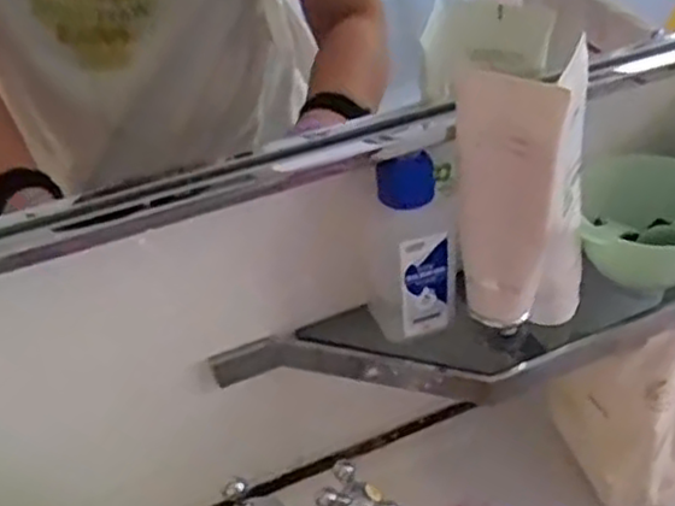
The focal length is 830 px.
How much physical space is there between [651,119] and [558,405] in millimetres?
208

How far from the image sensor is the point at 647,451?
511 millimetres

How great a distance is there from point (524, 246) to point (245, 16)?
49.9 cm

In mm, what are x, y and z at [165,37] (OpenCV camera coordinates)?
(-147, -186, 809)

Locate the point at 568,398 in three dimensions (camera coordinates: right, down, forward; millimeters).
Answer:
(166, 104, 569)

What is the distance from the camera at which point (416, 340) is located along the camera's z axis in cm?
50.6

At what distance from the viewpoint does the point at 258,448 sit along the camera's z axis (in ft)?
2.037

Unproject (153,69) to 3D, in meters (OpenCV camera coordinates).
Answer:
(-0.161, -0.160, 0.819)

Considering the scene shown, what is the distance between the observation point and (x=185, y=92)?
84.1cm

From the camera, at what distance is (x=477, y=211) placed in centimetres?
46.4

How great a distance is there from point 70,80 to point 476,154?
500mm

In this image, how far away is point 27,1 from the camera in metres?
0.807

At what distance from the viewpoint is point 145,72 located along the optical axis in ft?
2.691

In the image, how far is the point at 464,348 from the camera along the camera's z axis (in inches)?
20.15

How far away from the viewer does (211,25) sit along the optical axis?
2.722 feet

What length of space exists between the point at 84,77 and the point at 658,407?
59.2cm

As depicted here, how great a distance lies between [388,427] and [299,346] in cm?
15.0
